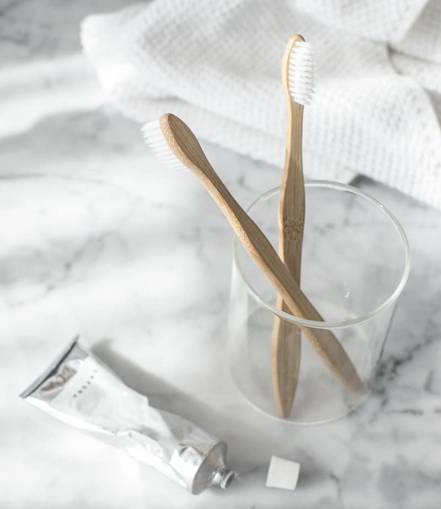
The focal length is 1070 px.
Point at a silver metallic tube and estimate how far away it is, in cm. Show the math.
Location: (128, 419)
Opposite edges: (45, 371), (230, 481)
Size in the image = √((230 − 45)² + (481 − 371)²) = 215 px
Actual size ≈ 9.9 cm
Depth = focal length × actual size ÷ size in the image = 1070 × 9.9 ÷ 215 = 49.3 cm
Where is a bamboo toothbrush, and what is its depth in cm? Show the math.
Location: (290, 217)
Opposite edges: (282, 416), (299, 35)
Size in the image = √((299 − 282)² + (416 − 35)²) = 381 px
Actual size ≈ 16.0 cm
Depth = focal length × actual size ÷ size in the image = 1070 × 16.0 ÷ 381 = 44.9 cm
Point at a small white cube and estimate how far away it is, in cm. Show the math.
Location: (282, 473)
Opposite edges: (266, 476), (299, 471)
Size in the image = √((299 − 266)² + (476 − 471)²) = 33 px
Actual size ≈ 1.5 cm
Depth = focal length × actual size ÷ size in the image = 1070 × 1.5 ÷ 33 = 48.6 cm
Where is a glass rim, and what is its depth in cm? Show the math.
Location: (340, 322)
Opposite edges: (239, 274), (409, 249)
Size in the image = √((409 − 239)² + (274 − 249)²) = 172 px
Actual size ≈ 7.4 cm
Depth = focal length × actual size ÷ size in the image = 1070 × 7.4 ÷ 172 = 46.0 cm
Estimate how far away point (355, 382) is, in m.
0.504
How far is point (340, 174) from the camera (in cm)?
58.3
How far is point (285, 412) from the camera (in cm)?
50.6
